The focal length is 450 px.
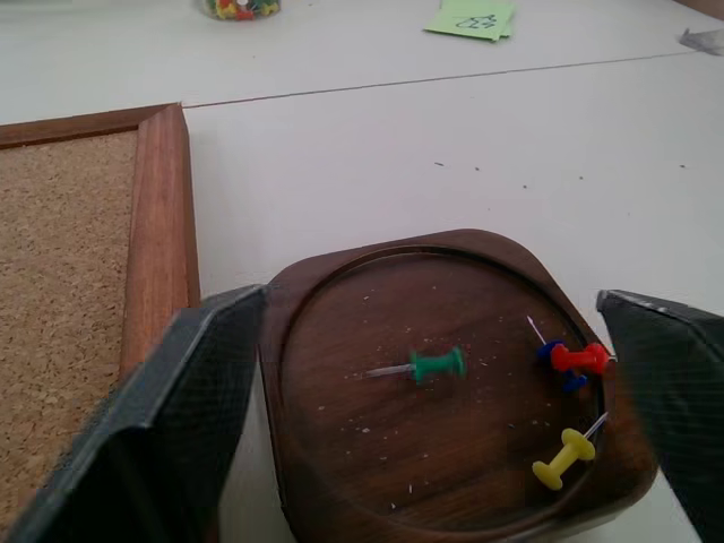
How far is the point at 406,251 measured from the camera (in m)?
0.159

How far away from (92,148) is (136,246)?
0.253 feet

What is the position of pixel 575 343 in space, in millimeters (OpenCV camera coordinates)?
(67, 22, 136)

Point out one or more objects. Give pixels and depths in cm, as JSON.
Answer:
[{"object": "dark wooden tray", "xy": [338, 283], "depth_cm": 14.7}]

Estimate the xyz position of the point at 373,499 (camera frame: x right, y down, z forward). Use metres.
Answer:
(0.004, 0.054, 0.105)

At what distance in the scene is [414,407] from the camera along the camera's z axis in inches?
4.74

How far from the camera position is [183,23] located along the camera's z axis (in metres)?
0.337

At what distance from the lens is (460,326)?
13.9cm

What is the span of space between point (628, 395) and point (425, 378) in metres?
0.056

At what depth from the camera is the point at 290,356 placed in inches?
5.03

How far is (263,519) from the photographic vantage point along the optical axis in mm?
107

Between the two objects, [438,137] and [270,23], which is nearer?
[438,137]

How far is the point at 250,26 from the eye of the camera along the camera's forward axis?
332 mm

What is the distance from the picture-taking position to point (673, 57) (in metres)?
0.317

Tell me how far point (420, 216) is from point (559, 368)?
0.280 ft

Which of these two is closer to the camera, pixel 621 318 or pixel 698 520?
pixel 698 520

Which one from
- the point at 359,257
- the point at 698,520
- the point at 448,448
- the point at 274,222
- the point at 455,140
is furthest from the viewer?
the point at 455,140

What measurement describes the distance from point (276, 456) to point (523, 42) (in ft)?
1.084
